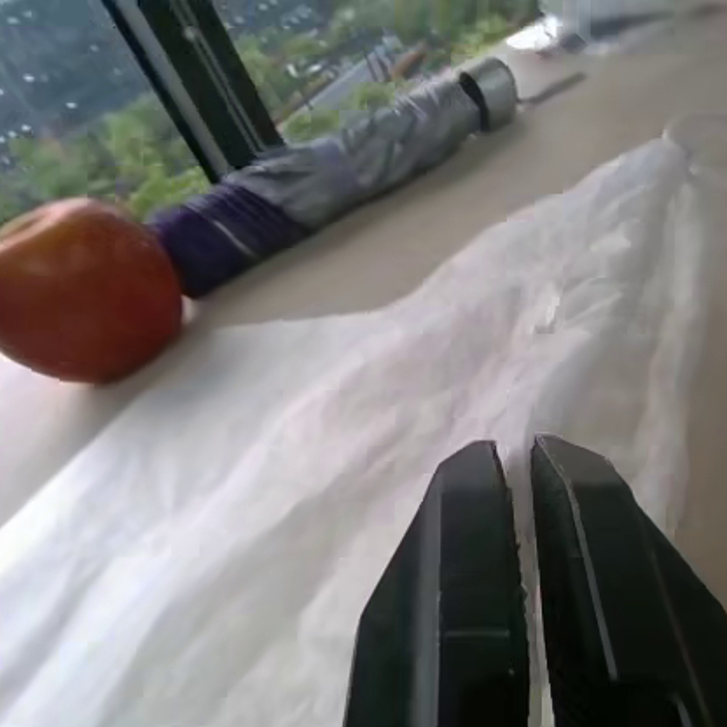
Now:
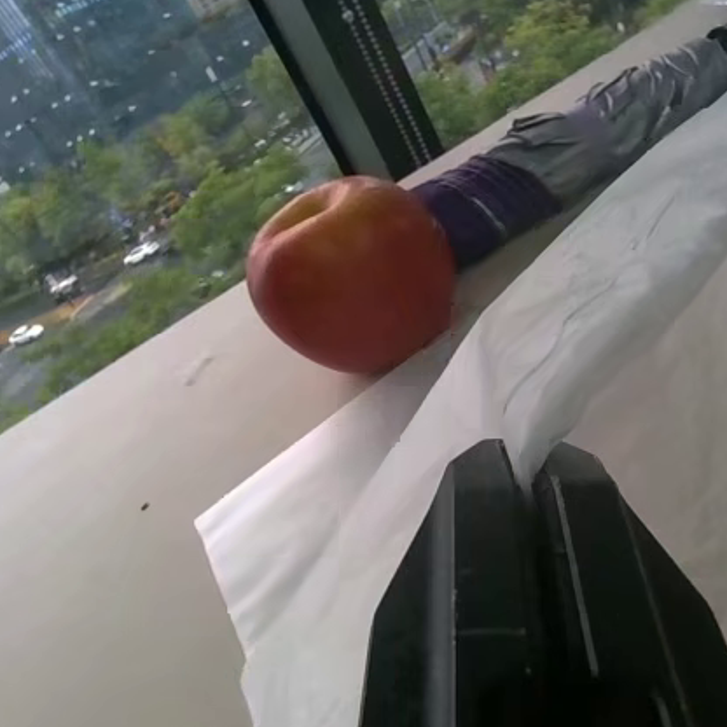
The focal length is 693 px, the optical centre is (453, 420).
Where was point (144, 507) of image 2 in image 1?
out of view
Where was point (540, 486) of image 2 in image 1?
on the gripper
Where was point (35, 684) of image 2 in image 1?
out of view
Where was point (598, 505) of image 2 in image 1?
on the gripper
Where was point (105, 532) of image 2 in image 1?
out of view
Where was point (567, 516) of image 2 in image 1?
on the gripper
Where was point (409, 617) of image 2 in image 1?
on the gripper
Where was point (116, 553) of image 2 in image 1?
out of view
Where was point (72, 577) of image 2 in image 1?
out of view
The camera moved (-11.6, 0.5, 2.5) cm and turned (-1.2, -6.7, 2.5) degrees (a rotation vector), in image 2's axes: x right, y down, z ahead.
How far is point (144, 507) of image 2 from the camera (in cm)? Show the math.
Same point in image 1: out of view, so can't triangulate
Depth ≈ 33.5 cm
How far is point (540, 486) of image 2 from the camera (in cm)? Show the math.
Same point in image 1: it moves with the camera, so can't triangulate
Depth ≈ 8.0 cm
